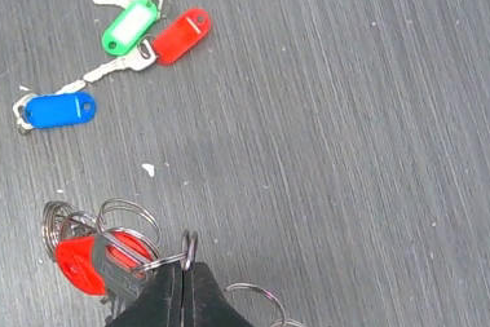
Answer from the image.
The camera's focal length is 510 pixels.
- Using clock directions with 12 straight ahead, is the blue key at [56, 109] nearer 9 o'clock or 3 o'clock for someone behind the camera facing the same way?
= 9 o'clock
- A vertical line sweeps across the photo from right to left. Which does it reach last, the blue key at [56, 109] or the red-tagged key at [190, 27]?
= the blue key
